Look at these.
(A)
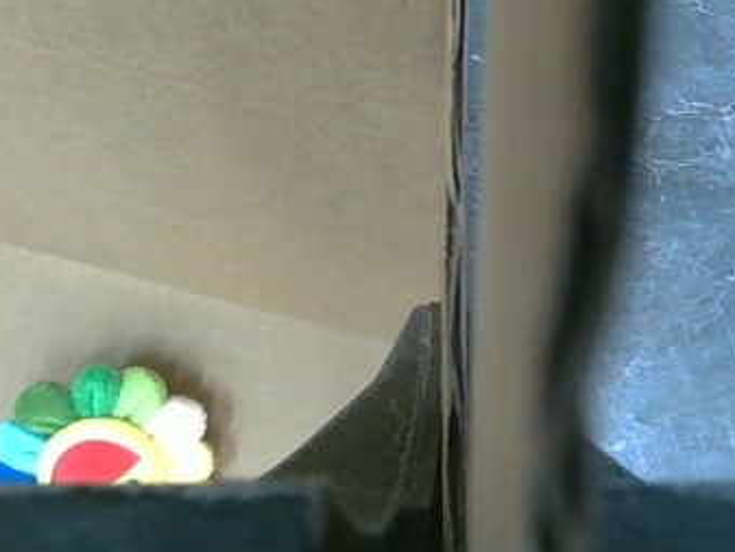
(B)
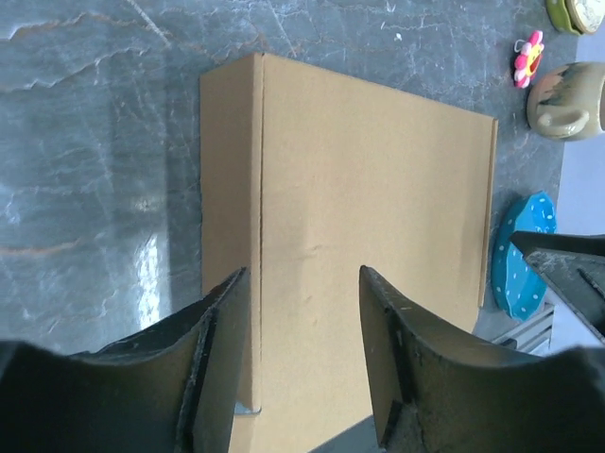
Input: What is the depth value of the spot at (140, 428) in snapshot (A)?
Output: 289 mm
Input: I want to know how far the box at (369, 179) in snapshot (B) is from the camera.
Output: 229 mm
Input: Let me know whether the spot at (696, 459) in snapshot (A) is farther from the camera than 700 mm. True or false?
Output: False
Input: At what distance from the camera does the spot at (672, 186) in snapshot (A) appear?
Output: 293 mm
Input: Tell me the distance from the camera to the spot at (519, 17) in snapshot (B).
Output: 476 mm
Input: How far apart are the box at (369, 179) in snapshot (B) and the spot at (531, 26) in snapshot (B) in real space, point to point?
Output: 458 mm
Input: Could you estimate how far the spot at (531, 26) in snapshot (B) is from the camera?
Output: 504 mm
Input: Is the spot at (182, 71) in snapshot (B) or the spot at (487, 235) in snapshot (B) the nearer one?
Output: The spot at (182, 71) in snapshot (B)
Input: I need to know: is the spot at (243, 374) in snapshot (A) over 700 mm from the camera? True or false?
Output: False
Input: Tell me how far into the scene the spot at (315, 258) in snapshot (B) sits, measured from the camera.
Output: 208 mm
